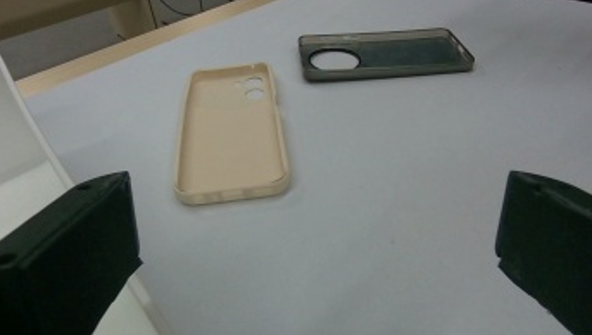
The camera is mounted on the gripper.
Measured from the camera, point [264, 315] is 20 centimetres away.
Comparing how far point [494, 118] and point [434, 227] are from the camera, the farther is point [494, 118].
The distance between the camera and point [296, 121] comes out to 32 centimetres.
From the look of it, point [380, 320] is 19 centimetres from the camera.
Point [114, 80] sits 38 centimetres from the camera.
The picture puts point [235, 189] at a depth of 25 centimetres.
